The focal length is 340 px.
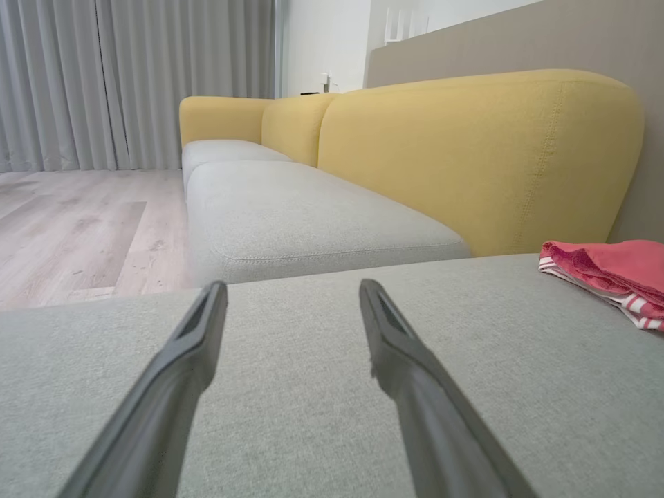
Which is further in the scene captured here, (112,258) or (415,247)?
(112,258)

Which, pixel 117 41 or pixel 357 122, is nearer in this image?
pixel 357 122

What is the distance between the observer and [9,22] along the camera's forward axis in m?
2.331

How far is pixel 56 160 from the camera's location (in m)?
2.769

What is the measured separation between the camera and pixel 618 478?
0.192 meters

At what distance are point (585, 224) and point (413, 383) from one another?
84.8cm

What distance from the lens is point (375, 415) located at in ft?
0.691

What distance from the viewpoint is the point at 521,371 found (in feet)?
0.868

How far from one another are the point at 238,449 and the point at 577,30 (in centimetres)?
114.7

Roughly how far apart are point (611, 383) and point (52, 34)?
3818mm

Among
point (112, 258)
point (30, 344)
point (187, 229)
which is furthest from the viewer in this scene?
point (187, 229)

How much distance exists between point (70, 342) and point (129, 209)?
6.152 feet

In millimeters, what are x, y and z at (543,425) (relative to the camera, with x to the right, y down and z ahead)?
(133, 111, 220)

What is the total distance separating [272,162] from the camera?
141.4 centimetres

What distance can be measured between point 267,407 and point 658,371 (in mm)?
316

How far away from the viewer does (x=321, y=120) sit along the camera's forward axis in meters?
1.593

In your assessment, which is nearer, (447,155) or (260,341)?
(260,341)

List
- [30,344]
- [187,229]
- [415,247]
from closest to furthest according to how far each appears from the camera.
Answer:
[30,344]
[415,247]
[187,229]

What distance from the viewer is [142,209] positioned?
1854mm

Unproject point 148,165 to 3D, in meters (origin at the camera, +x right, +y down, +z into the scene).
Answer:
(-1.765, -0.809, 3.097)

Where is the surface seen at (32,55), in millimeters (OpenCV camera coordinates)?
(-2438, -1598, 2463)

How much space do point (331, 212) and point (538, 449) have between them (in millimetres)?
575

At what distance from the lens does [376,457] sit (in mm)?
184
